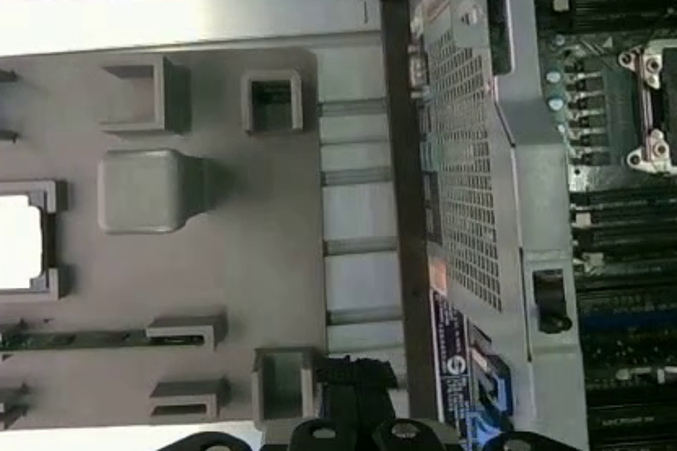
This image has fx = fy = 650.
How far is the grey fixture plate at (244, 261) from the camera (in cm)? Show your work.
Actual size ~ 20.3 cm
Opposite edges: (122, 53), (133, 422)
Apparent size = sqrt((133 - 122)**2 + (422 - 53)**2) = 369 px
Depth = focal length * actual size / apparent size = 650 * 20.3 / 369 = 35.8 cm
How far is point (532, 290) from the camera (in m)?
0.202
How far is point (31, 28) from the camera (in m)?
0.370
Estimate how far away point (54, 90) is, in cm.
36.2
